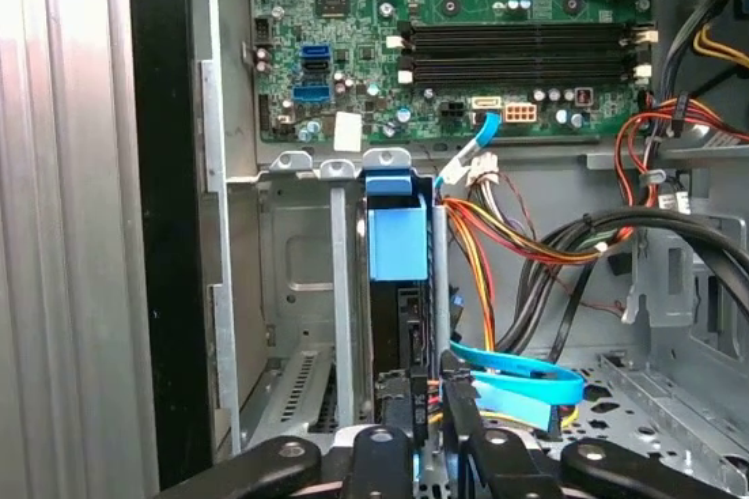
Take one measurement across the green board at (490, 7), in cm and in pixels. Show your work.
Real size ≈ 24.0 cm
Endpoints: (254, 7), (647, 7)
Apparent size = 647 − 254 = 393 px
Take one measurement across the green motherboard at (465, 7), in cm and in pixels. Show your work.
Real size ≈ 24.2 cm
Endpoints: (254, 7), (650, 7)
Apparent size = 650 − 254 = 396 px
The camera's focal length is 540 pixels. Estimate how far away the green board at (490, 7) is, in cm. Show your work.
Distance = focal length × real size ÷ apparent size = 540 × 24.0 ÷ 393 = 33.0 cm
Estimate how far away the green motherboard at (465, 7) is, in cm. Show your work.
Distance = focal length × real size ÷ apparent size = 540 × 24.2 ÷ 396 = 33.0 cm
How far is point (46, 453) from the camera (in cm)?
35.8
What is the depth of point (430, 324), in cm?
20.5
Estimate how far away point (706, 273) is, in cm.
34.3
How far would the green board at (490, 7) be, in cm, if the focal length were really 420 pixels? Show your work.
Distance = focal length × real size ÷ apparent size = 420 × 24.0 ÷ 393 = 25.6 cm
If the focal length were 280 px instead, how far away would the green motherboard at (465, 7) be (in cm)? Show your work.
Distance = focal length × real size ÷ apparent size = 280 × 24.2 ÷ 396 = 17.1 cm
